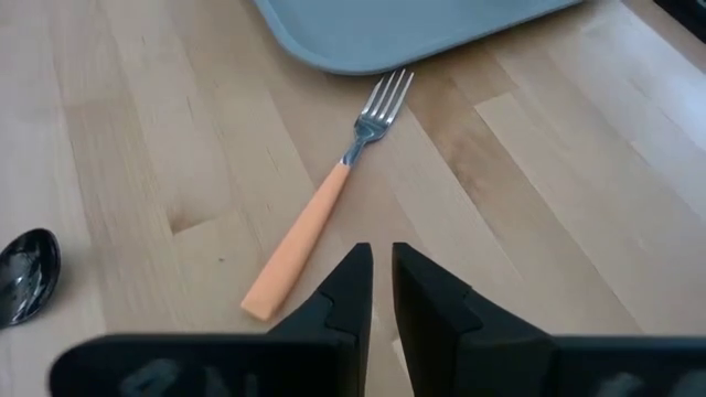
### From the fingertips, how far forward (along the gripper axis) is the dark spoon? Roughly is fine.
For the fingertips to be even with the dark spoon, the arm must advance 3 inches.

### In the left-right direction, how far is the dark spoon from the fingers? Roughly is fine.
The side offset from the fingertips to the dark spoon works out to 7 inches to the left.

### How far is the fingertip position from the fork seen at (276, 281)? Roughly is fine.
Distance from the claw tips to the fork is estimated at 4 inches.

